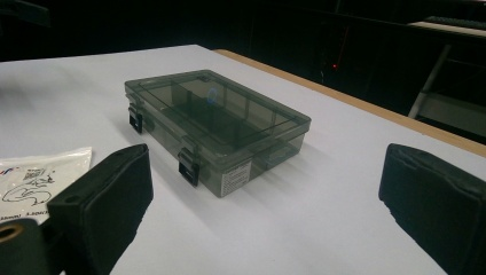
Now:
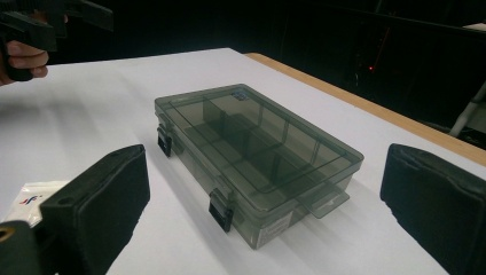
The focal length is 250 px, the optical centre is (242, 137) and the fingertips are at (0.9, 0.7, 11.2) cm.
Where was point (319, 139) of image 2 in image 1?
[274, 109]
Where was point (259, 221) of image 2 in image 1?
[221, 167]
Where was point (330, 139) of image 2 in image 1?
[283, 108]
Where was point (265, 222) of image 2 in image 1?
[226, 168]
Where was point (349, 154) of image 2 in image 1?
[297, 117]
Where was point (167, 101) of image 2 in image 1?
[137, 83]
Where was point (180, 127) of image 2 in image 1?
[151, 103]
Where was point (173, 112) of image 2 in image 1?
[144, 93]
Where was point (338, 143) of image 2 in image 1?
[289, 110]
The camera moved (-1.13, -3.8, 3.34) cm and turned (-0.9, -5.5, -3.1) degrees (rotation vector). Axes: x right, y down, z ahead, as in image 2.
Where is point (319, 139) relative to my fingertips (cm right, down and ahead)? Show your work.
In image 1: (274, 109)
Lens distortion: small
Corrected for the turn = (274, 109) rotated by (0.9, 5.5, 3.1) degrees = (300, 107)
Shift in y = 107 − 139 = -32 px
Pixels from centre = 107 − 137 = -30 px
Depth = (focal length × move down − pixels from centre × move ahead) / shift = (250 × (-3.8) − (-30) × 3.34) / (-32) = (-950 − (-100.2)) / (-32) = -849.8 / (-32) = 26.6 cm
Right of the camera = (x − centre x) × depth / focal length = (319 − 242) × 26.6 / 250 = 8.2 cm
Down from the camera = (y − centre y) × depth / focal length = (139 − 137) × 26.6 / 250 = 0.2 cm
From the fingertips = (right, down, depth) − fingertips = (8.2, 0.2, 26.6) − (0.9, 0.7, 11.2) = (7.3, -0.5, 15.4) cm
Would closing now pinch that exact spot? no
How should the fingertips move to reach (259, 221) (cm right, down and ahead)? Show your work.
In image 1: (221, 167)
Lens distortion: small
Corrected for the turn = (221, 167) rotated by (0.9, 5.5, 3.1) degrees = (244, 162)
Shift in y = 162 − 221 = -59 px
Pixels from centre = 162 − 137 = 25 px
Depth = (focal length × move down − pixels from centre × move ahead) / shift = (250 × (-3.8) − 25 × 3.34) / (-59) = (-950 − 83.5) / (-59) = -1033.5 / (-59) = 17.5 cm
Right of the camera = (x − centre x) × depth / focal length = (259 − 242) × 17.5 / 250 = 1.2 cm
Down from the camera = (y − centre y) × depth / focal length = (221 − 137) × 17.5 / 250 = 5.9 cm
From the fingertips = (right, down, depth) − fingertips = (1.2, 5.9, 17.5) − (0.9, 0.7, 11.2) = (0.3, 5.2, 6.3) cm
Would closing now pinch that exact spot? no
